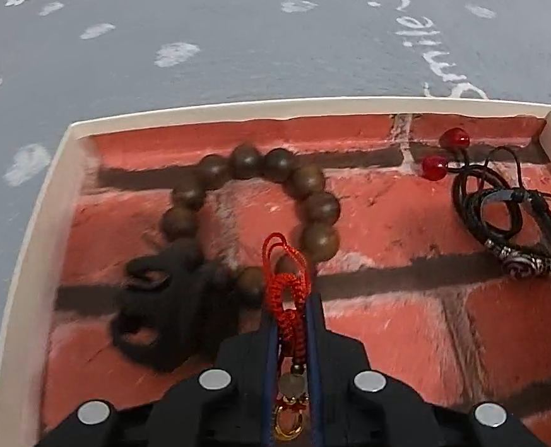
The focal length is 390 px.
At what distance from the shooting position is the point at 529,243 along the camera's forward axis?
0.195m

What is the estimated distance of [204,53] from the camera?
1.021 ft

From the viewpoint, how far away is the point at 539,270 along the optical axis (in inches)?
6.75

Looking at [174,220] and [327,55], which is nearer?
[174,220]

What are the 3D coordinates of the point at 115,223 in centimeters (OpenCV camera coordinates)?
(-9.1, 0.0, 21.1)

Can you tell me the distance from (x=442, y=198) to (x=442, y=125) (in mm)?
54

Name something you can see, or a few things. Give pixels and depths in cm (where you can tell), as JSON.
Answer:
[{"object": "red charm", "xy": [288, 288]}, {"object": "tray", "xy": [39, 212], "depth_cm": 17.7}]

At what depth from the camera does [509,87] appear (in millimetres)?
284

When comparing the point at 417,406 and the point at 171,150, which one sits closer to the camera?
the point at 417,406

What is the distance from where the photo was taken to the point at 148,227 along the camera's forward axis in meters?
0.208

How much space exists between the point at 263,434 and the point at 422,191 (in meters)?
0.187

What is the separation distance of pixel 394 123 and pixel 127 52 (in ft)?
0.826

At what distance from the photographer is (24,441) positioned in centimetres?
12.7

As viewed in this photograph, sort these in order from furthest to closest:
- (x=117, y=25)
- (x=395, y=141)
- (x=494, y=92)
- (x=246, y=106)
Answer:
(x=117, y=25), (x=494, y=92), (x=395, y=141), (x=246, y=106)

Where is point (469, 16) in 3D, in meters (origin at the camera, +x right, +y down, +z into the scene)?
(0.222, -0.238, 0.365)

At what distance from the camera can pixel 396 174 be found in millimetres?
226

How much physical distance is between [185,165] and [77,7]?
364 mm

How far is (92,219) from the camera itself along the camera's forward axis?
212mm
